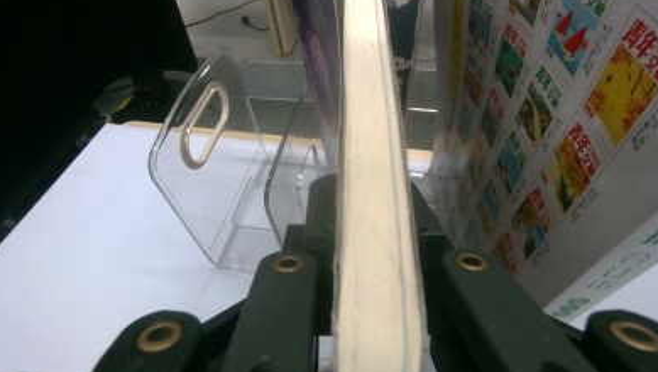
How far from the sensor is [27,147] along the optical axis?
1.19 m

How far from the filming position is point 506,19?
0.16 meters

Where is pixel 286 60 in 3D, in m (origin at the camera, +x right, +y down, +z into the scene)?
(-0.192, -0.573, 1.661)

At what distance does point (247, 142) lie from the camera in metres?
0.43

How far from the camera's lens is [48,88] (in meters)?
1.22

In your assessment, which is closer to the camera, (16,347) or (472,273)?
(472,273)

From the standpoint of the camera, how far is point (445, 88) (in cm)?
26.5

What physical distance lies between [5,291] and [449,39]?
0.44m

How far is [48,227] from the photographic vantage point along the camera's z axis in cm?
38.9

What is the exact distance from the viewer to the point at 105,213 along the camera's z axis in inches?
15.50

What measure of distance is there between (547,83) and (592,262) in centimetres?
6.9

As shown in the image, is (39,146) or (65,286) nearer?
(65,286)

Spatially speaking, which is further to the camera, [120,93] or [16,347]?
[120,93]

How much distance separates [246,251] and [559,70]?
28.7 centimetres

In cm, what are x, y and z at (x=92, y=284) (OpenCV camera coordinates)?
(-22.2, 9.3, 34.2)

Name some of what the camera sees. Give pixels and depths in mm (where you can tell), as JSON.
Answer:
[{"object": "thick book", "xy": [374, 146]}, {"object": "colourful magazine", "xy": [559, 120], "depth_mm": 136}, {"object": "clear acrylic rack", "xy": [212, 171]}]

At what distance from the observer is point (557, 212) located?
13.8cm

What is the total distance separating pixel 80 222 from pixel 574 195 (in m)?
0.44
